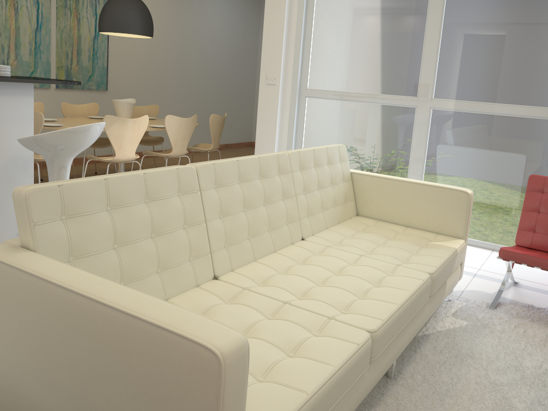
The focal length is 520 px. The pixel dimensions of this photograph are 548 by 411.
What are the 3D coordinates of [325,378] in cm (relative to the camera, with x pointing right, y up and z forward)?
(15, -51, 158)

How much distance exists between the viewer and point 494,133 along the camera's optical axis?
14.5 ft

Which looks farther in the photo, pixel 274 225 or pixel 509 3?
pixel 509 3

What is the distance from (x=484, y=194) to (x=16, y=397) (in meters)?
4.03

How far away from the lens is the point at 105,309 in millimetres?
1270

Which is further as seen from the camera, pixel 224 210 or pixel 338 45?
pixel 338 45

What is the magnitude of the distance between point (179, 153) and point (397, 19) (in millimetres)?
2631

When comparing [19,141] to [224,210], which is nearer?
[224,210]

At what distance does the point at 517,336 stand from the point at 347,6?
339 cm

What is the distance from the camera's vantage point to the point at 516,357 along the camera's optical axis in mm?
2692

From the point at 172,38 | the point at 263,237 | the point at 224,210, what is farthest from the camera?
the point at 172,38

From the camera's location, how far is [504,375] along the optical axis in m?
2.52

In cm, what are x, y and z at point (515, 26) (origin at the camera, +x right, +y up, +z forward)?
(200, 149, 419)

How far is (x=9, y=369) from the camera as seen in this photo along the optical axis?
5.04 feet

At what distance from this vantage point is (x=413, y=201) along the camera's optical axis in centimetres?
334

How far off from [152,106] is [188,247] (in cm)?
522

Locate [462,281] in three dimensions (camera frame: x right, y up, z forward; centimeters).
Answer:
(136, -54, 375)

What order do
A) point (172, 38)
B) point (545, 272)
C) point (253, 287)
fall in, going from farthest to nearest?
point (172, 38) → point (545, 272) → point (253, 287)

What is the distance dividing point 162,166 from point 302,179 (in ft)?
16.1

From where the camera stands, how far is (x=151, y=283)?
1948mm

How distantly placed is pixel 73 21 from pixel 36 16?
1.74 feet

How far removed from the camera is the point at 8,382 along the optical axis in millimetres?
1549

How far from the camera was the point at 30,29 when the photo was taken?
6.11 metres
